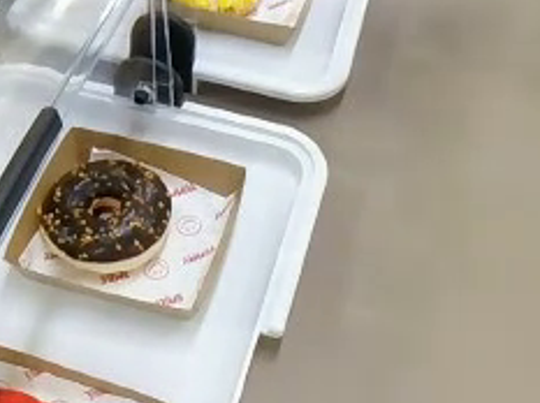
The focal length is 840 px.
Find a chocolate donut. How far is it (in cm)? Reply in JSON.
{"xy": [105, 214], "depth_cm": 59.1}
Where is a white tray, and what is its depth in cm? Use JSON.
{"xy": [186, 364], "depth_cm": 55.4}
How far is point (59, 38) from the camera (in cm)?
47.6
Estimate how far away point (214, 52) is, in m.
0.72
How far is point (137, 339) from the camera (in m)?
0.56
